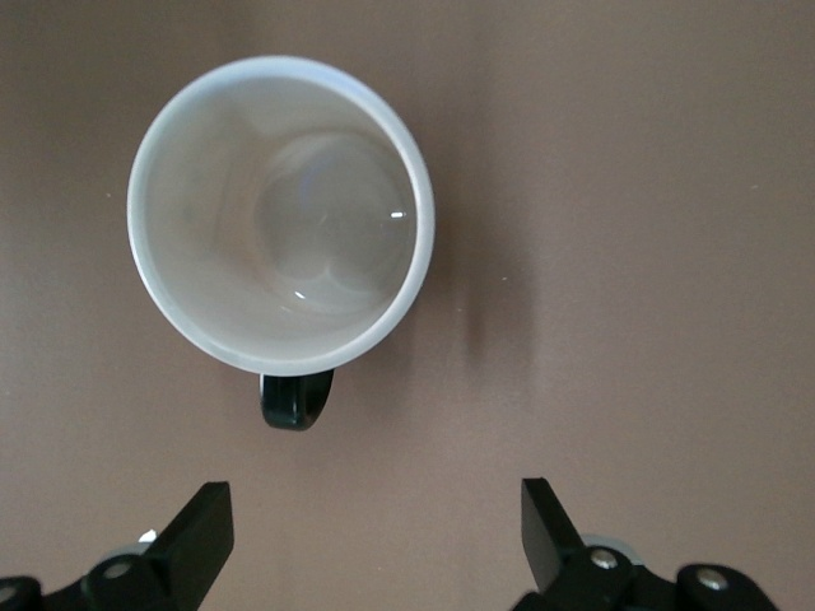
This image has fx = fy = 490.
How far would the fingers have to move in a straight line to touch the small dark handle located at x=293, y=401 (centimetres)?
Right now, the small dark handle located at x=293, y=401 is 4.4cm from the gripper tips.
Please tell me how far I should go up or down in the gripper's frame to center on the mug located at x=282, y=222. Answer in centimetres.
The up/down move of the end effector in its own frame that lines it up with the mug located at x=282, y=222 is 9.1cm up.
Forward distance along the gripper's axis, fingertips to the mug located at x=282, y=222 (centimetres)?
Along the tool axis, the mug located at x=282, y=222 sits beyond the tool tip by 7.9cm.
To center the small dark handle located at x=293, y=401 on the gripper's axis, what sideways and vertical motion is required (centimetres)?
The in-plane displacement from the gripper axis to the small dark handle located at x=293, y=401 amounts to 3.2cm to the left and 2.3cm up.
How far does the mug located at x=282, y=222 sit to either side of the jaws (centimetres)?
The side-to-side move that centers the gripper on the mug located at x=282, y=222 is 4.9cm to the left.
